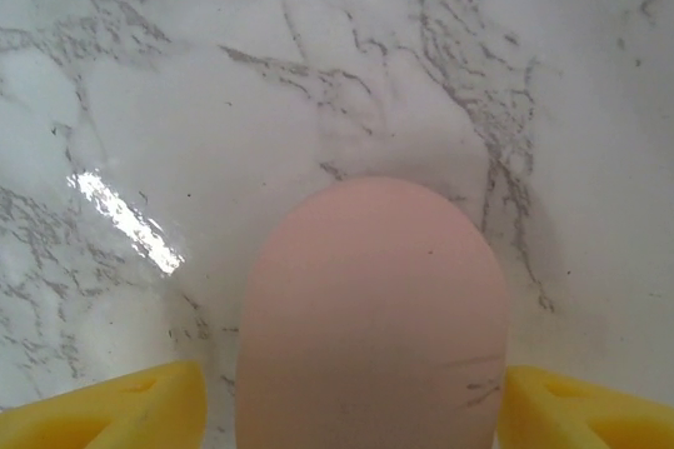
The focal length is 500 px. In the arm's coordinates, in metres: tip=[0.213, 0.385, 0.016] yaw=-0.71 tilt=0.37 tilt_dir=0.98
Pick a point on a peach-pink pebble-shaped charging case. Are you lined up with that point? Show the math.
Peach-pink pebble-shaped charging case: at (373, 332)
Going straight down, the gripper lands at: (349, 385)
Error right in the picture ≈ 0.005 m
Error up in the picture ≈ 0.017 m
Picture right, in the arm's axes = (cos(yaw), sin(yaw)) = (cos(-0.71), sin(-0.71)) = (0.758, -0.652)
Picture up, in the arm's axes = (-sin(yaw), cos(yaw)) = (0.652, 0.758)
Move = error right × picture right + error up × picture up = 0.005 × (0.758, -0.652) + 0.017 × (0.652, 0.758) = (0.015, 0.010) m
Target = tip + move = (0.213, 0.385) + (0.015, 0.010) = (0.228, 0.395) m
Length of the move = √(0.015² + 0.010²) = 0.018 m
Lined up (within 0.02 m)? 0.018 < 0.02, so yes
